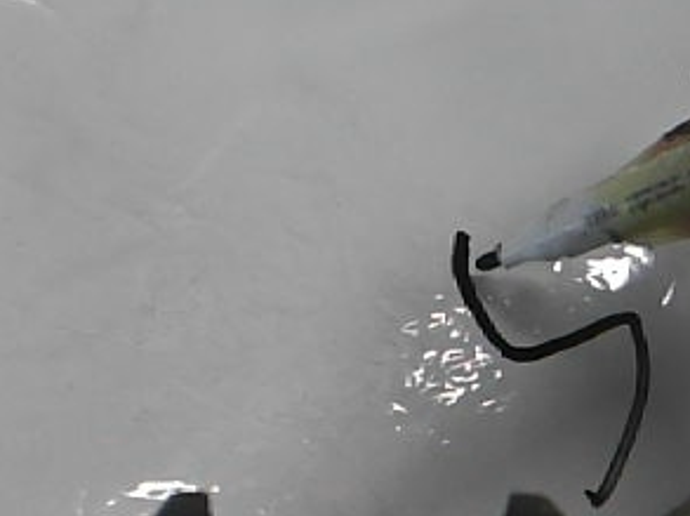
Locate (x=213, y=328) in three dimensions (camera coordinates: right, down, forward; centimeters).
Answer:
(-3.2, 1.7, 28.0)

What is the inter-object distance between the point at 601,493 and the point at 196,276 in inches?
5.20

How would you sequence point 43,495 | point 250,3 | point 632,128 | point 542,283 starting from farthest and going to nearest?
point 632,128, point 542,283, point 250,3, point 43,495

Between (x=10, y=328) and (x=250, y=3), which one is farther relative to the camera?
(x=250, y=3)

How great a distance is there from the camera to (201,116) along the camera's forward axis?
292mm

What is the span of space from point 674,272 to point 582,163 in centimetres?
4.6

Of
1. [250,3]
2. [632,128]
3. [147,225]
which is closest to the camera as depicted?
[147,225]

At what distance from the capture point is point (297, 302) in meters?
0.293

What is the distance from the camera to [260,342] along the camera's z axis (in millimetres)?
285

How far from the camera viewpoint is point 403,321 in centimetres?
30.7

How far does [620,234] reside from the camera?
0.298m

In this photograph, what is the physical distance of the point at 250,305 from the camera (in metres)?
0.287

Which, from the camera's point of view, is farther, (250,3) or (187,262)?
(250,3)

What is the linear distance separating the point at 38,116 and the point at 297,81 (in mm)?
71

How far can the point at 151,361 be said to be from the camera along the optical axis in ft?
0.889

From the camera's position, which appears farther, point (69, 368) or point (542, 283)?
point (542, 283)

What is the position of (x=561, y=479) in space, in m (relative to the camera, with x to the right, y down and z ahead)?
(0.060, 0.061, 0.321)

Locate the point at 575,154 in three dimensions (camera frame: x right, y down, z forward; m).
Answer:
(0.070, -0.031, 0.352)

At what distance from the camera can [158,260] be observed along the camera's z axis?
277 mm

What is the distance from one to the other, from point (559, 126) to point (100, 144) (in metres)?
0.144

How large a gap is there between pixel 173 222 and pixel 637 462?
0.501ft

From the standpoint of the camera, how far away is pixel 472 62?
1.115 ft

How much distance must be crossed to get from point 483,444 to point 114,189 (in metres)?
0.118
